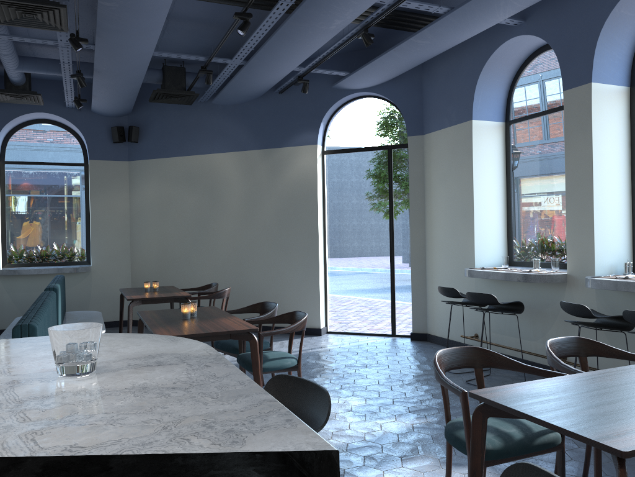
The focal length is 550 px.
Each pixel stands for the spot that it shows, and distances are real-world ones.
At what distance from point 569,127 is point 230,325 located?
3.51 meters

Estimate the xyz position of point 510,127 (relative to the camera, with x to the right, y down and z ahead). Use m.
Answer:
(2.25, -1.29, 6.39)

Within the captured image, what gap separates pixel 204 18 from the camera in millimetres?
6267

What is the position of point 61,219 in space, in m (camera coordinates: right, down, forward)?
(-4.20, -0.31, 9.02)

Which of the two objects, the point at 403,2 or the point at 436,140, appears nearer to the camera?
the point at 403,2

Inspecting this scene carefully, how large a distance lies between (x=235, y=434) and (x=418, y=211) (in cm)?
658

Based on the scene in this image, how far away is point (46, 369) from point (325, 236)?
6.69 m

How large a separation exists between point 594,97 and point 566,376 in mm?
3296

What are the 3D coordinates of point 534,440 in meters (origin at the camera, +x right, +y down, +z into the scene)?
(0.97, 0.90, 2.46)

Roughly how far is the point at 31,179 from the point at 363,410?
7.07 m

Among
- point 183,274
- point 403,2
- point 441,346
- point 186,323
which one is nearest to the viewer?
point 186,323

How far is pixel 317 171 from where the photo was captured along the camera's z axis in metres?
7.74

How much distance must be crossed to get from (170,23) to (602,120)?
15.5 ft

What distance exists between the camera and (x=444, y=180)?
6.75 metres

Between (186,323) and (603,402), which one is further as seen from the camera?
(186,323)

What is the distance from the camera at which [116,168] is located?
8883mm

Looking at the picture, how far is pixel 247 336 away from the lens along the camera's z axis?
3.88 meters

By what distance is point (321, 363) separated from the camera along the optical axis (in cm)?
602

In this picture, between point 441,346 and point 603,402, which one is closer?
point 603,402

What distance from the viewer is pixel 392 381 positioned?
524cm

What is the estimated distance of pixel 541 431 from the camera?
2518mm

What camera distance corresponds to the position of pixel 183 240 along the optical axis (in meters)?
8.57

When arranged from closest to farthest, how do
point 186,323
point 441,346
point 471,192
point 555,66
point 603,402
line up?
point 603,402, point 186,323, point 555,66, point 471,192, point 441,346
